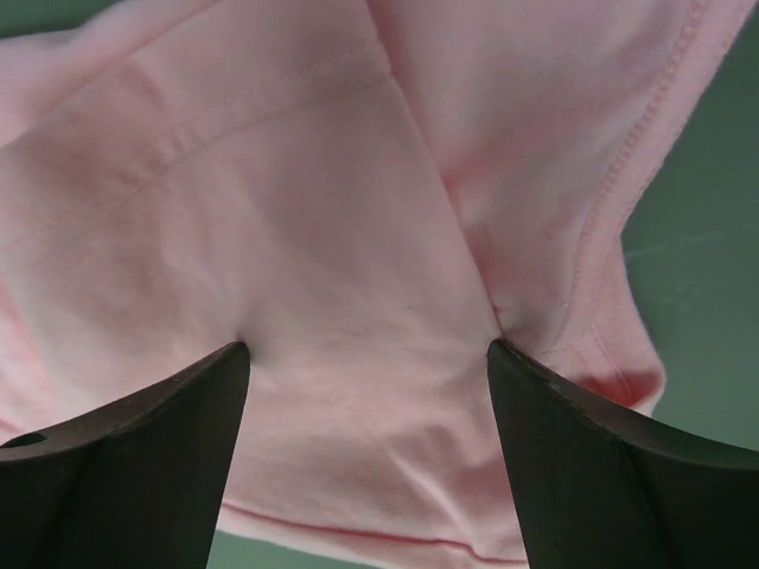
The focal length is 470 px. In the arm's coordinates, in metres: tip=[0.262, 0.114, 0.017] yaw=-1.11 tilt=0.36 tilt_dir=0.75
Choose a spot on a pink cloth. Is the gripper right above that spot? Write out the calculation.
Pink cloth: pixel (364, 190)
Going straight down, the gripper lands at: (367, 351)
Error right in the image ≈ 0.000 m
Error up in the image ≈ 0.054 m
Image right, in the arm's axes = (cos(yaw), sin(yaw)) = (cos(-1.11), sin(-1.11)) = (0.445, -0.896)
Image up, in the arm's axes = (-sin(yaw), cos(yaw)) = (0.896, 0.445)
Move = error right * image right + error up * image up = 0.000 * (0.445, -0.896) + 0.054 * (0.896, 0.445) = (0.048, 0.024) m
Target = tip + move = (0.262, 0.114) + (0.048, 0.024) = (0.310, 0.138) m
Distance to move = sqrt(0.048^2 + 0.024^2) = 0.054 m
Lined up (within 0.02 m)? 0.054 >= 0.02, so no
